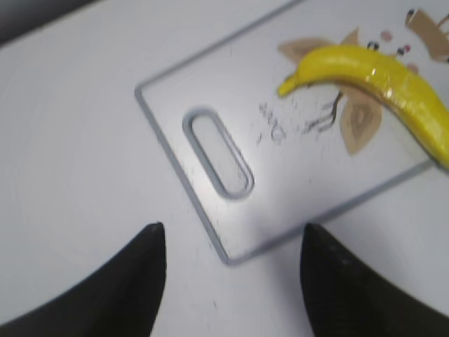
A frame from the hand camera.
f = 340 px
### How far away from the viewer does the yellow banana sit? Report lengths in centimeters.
Around 30.0 centimeters.

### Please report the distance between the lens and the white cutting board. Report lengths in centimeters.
The white cutting board sits about 34.2 centimeters away.

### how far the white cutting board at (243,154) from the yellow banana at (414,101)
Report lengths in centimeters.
About 15.8 centimeters apart.

